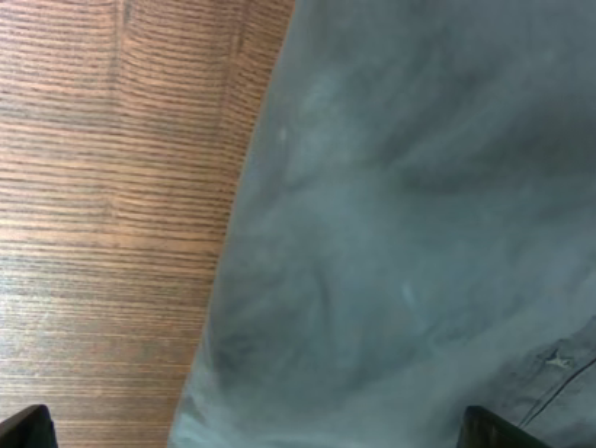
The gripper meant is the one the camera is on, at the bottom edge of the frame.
distance from fingertips to the grey cloth at (474, 248): 149 mm.
